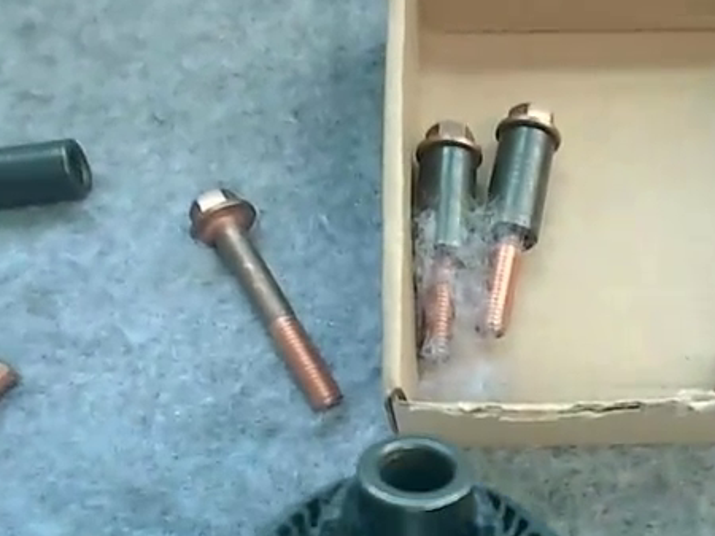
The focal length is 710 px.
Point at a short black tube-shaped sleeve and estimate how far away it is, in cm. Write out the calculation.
Pixel: (24, 172)
Endpoints: (18, 146), (25, 207)
Apparent span = √((25 - 18)² + (207 - 146)²) = 61 px
Actual span ≈ 1.8 cm
Distance = focal length × actual span / apparent span = 710 × 1.8 / 61 = 21.0 cm
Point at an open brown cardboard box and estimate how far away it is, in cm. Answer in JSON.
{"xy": [396, 225], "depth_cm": 17.1}
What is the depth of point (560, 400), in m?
0.210
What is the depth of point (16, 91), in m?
0.245
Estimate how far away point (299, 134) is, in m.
0.241
